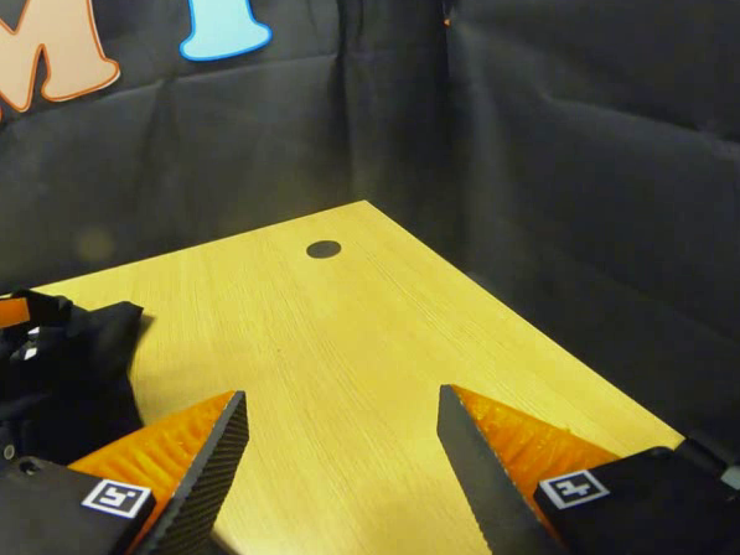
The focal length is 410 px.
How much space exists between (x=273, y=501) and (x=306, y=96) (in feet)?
2.23

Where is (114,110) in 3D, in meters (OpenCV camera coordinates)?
(-0.410, -0.305, 0.518)

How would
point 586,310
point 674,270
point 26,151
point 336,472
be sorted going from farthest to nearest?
point 586,310 > point 674,270 > point 26,151 > point 336,472

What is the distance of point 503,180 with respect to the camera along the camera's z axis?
86.6 centimetres

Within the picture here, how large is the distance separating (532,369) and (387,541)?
214mm

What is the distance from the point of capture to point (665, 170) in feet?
1.77

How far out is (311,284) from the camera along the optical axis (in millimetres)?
525

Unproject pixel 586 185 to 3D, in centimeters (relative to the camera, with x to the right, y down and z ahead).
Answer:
(42.5, -19.2, 69.6)

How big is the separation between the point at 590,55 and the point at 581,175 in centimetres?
26.2

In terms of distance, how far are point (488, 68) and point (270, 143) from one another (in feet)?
1.63

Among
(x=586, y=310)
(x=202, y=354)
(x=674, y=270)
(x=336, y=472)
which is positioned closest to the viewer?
(x=336, y=472)

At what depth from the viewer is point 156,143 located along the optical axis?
578 mm

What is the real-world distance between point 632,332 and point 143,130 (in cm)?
102.6

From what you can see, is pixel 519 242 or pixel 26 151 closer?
pixel 26 151

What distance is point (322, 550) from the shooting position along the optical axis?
205mm

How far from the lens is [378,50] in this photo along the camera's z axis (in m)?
0.67

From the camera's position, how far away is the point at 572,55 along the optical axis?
0.57 metres

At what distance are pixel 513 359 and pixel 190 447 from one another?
32.1 centimetres

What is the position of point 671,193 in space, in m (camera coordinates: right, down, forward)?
(0.522, -0.147, 0.548)

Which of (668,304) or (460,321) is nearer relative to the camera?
(460,321)

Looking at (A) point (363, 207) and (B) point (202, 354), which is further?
(A) point (363, 207)

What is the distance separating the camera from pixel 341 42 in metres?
0.63

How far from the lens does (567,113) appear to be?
0.66 metres
